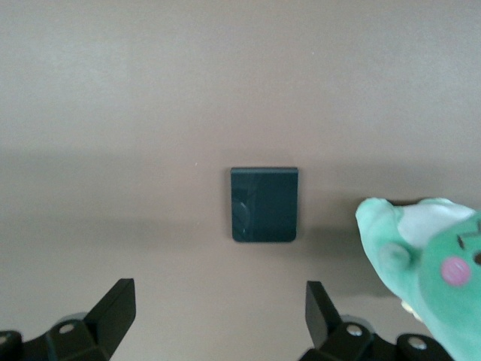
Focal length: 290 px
What's the minimum gripper opening that fits around the phone in millimeters? Format: JSON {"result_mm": 72}
Of the two, the phone and the green plush toy, which is closest to the camera? Format: JSON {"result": "green plush toy"}
